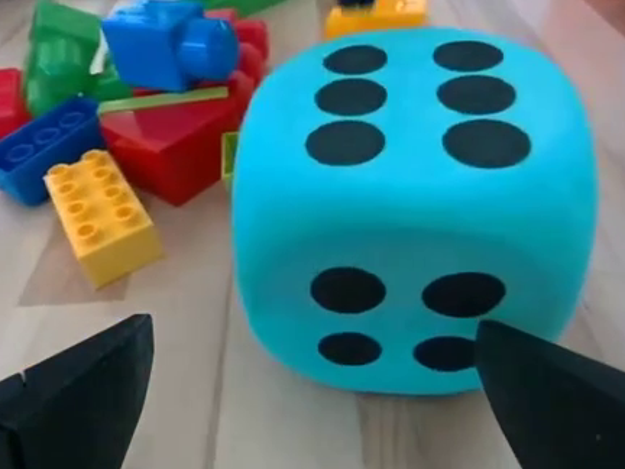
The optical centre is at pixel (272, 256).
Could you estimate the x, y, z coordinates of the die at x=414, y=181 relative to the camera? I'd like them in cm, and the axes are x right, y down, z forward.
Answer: (2.7, -1.4, 9.1)
